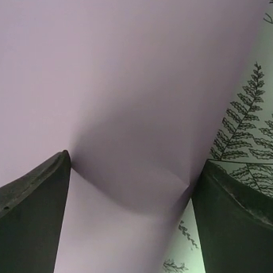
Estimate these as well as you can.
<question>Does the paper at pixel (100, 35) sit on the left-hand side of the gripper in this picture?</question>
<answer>Yes</answer>
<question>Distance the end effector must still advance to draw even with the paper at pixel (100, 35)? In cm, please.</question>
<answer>About 4.2 centimetres</answer>
